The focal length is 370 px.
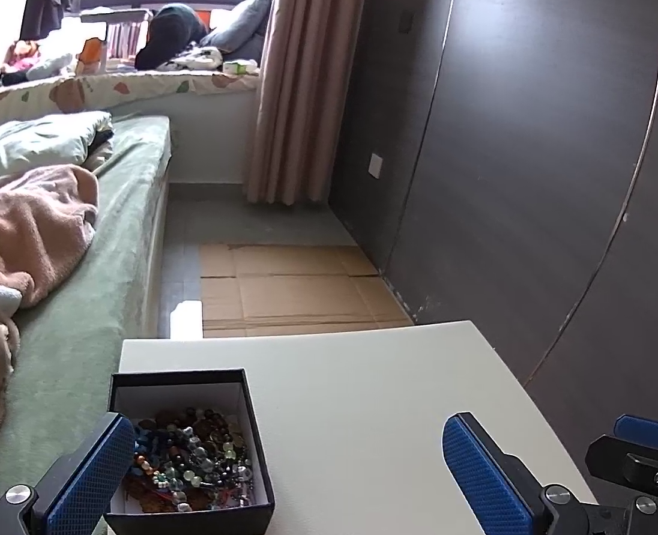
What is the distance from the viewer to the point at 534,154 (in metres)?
0.743

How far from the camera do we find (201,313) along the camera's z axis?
3.466ft

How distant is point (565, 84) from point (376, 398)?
778mm

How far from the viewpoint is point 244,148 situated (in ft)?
5.570

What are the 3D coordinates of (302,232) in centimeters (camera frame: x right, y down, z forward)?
(-11.5, -15.9, 165.1)

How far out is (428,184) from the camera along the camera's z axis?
1146mm

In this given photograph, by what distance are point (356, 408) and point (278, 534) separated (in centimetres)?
14.5

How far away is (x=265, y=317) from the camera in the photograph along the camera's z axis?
43.41 inches

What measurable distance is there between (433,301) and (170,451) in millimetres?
1010

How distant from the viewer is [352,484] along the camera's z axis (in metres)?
0.258

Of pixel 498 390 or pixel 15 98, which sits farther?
pixel 15 98

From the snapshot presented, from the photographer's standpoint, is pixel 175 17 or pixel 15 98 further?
pixel 175 17

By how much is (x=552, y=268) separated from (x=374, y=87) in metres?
1.097

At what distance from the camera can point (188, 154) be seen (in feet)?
5.308

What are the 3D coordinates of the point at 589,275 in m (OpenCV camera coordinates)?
(0.531, -0.001, 0.613)

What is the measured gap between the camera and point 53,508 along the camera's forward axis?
0.160ft

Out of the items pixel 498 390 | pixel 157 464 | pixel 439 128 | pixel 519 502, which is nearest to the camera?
pixel 519 502
